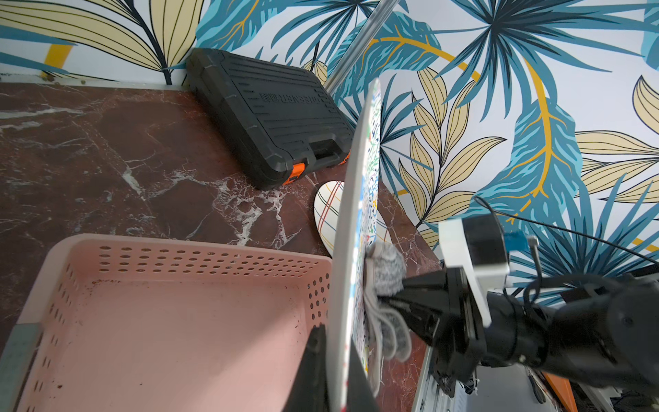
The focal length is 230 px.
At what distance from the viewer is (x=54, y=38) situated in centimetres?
30.6

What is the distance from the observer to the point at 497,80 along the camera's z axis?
0.60 metres

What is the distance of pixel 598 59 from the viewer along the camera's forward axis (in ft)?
1.64

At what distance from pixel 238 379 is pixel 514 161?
2.536ft

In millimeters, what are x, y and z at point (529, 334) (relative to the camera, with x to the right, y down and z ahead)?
(184, 112, 212)

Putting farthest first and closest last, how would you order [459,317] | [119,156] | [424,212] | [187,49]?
[424,212]
[187,49]
[119,156]
[459,317]

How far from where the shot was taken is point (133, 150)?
0.34 m

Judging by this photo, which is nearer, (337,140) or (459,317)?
(459,317)

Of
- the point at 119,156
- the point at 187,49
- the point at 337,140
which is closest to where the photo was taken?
the point at 119,156

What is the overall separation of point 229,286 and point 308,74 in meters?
0.58

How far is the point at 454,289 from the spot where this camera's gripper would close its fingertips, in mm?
194

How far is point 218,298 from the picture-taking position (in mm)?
307

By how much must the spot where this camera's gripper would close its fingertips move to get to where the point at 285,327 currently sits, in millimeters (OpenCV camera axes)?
(-65, 119, 248)

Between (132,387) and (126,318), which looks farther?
(126,318)

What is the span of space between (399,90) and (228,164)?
1.912ft

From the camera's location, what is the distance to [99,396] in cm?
21.1

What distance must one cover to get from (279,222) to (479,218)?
1.077 ft

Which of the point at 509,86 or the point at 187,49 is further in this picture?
the point at 509,86

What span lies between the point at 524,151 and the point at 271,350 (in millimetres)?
738

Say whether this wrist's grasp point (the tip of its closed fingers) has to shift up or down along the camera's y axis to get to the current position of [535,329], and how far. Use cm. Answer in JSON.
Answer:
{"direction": "down", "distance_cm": 5.7}

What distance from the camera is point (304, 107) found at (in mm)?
556

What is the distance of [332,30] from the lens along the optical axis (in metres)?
0.65

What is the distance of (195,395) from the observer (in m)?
0.25

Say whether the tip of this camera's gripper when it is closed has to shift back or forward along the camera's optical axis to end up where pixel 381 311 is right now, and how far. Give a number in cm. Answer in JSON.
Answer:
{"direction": "forward", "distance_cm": 15.8}

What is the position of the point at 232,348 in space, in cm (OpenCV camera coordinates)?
(-12.1, 16.9, 28.9)

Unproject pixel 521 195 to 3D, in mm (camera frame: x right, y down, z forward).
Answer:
(538, -24, 644)

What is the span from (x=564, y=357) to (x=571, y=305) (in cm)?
4.1
